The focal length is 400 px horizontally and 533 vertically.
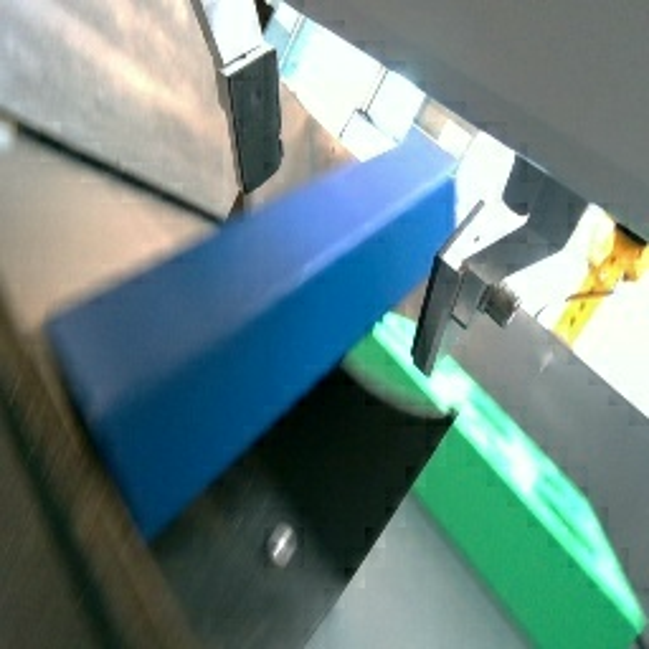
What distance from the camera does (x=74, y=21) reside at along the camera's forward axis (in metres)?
0.295

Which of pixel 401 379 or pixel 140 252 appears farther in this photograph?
pixel 401 379

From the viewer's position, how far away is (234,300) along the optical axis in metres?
0.099

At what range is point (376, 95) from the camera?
3046 millimetres

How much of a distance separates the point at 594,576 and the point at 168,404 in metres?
0.253

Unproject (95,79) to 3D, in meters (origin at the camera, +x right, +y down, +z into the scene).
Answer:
(-0.173, -0.143, 0.304)

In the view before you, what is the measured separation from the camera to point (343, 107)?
311.2 centimetres

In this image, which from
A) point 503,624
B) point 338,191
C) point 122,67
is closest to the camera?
point 338,191

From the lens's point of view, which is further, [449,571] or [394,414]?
[449,571]

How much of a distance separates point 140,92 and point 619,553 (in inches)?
24.45

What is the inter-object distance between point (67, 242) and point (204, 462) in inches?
6.40

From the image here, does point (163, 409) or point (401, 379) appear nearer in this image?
point (163, 409)

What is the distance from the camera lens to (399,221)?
0.453ft

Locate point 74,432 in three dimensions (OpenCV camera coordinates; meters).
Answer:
(-0.051, 0.017, 0.083)

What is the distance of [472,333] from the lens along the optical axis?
0.547m

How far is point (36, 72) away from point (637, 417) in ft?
2.120

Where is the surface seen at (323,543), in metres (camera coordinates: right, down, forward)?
(0.002, 0.066, 0.157)

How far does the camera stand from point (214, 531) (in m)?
0.130

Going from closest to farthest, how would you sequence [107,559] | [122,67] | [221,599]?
[107,559] < [221,599] < [122,67]

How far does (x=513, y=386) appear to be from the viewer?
1.701ft

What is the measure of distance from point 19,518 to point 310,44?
3.668 meters

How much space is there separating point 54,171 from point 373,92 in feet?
10.215

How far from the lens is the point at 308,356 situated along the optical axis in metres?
0.117
